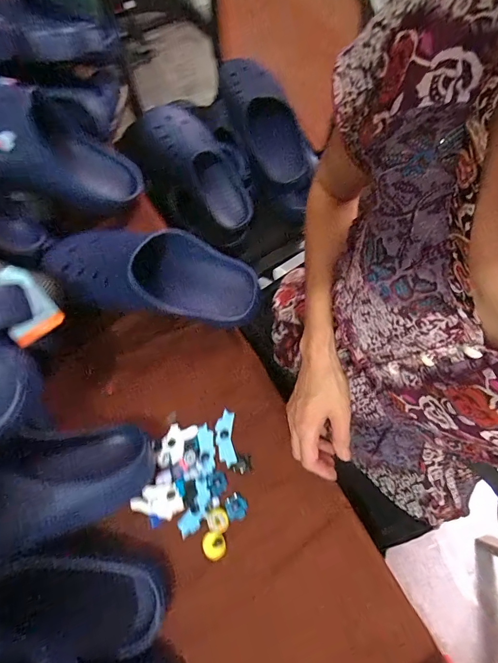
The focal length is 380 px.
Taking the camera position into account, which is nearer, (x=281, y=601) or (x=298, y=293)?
(x=281, y=601)

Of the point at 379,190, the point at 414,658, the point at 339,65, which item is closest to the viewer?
the point at 379,190

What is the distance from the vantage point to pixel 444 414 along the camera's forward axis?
0.301m

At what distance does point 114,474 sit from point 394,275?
0.342 m

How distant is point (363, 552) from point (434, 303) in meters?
0.322

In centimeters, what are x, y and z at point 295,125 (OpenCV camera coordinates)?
(9.4, -41.1, 72.2)

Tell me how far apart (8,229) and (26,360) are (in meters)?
0.254

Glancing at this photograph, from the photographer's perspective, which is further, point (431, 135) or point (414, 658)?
point (414, 658)

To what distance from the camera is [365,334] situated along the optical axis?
0.358 meters

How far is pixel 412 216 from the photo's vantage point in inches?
9.10

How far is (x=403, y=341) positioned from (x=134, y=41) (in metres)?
1.932

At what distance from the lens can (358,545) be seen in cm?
43.5

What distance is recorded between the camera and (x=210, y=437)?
1.595 feet

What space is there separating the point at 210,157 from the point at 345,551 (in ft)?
2.219

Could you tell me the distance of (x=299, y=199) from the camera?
75.1cm

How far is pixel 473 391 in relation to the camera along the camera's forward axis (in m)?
0.260

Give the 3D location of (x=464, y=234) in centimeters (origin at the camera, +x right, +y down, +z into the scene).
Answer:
(12.4, -5.6, 20.7)

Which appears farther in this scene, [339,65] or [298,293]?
[298,293]

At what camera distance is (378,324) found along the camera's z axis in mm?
317

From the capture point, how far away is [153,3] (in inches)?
67.23

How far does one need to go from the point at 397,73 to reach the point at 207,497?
447mm

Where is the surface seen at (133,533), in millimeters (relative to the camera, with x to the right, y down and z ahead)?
(-133, 233, 461)

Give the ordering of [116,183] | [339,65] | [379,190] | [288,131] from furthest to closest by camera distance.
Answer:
[288,131] > [116,183] > [339,65] > [379,190]
